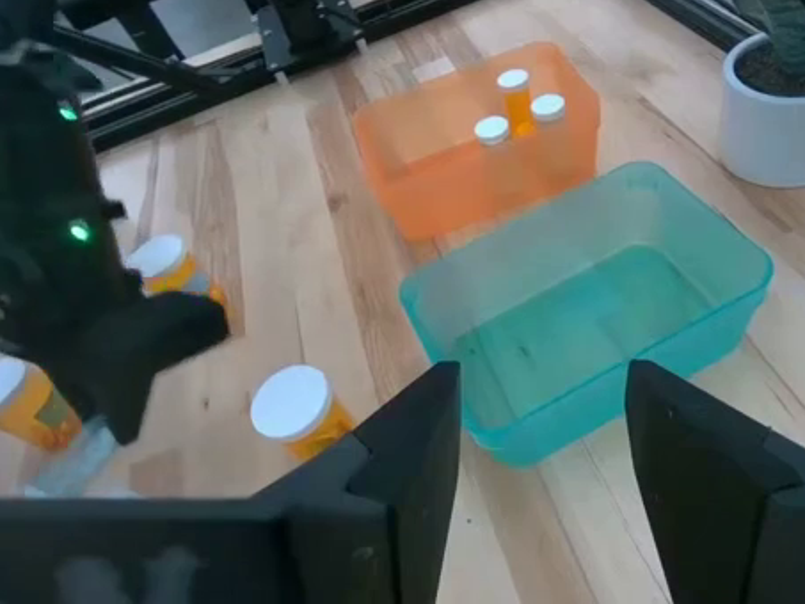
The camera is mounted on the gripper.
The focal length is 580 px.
With the gripper as reference, the round white cap located at (292, 400) sits to the left.
Along where the gripper points, the separation between its tips and the orange bin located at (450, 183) is 35.0 centimetres.
Only counting the approach direction, the round white cap located at (292, 400) is forward of the fingertip plane by 17.9 centimetres.
Taken left-right from the claw, the orange bin is located 3.8 centimetres to the left.
For the fingers to point right at the round white cap located at (292, 400), the wrist-cam view says move down.
